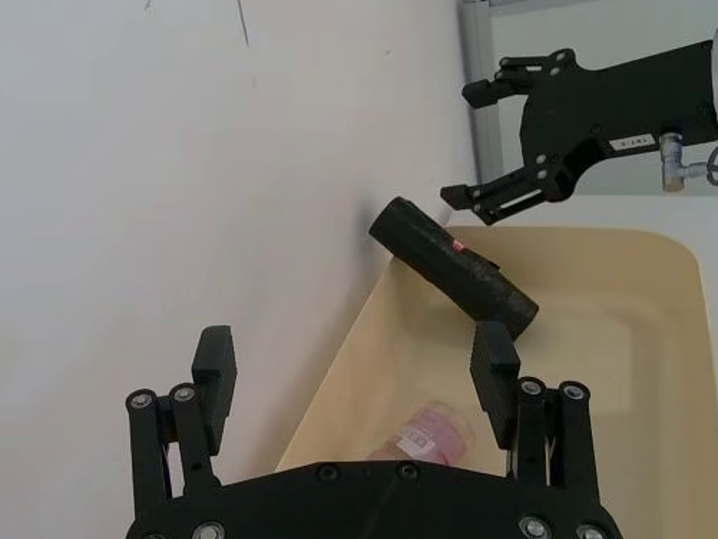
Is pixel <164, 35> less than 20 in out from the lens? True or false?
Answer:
True
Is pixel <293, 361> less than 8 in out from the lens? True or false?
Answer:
False
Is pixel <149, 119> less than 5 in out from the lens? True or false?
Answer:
False
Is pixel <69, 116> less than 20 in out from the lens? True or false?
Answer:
True
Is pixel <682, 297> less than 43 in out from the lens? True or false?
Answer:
True
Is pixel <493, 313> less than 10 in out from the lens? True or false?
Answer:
False
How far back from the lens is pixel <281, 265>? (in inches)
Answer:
17.0
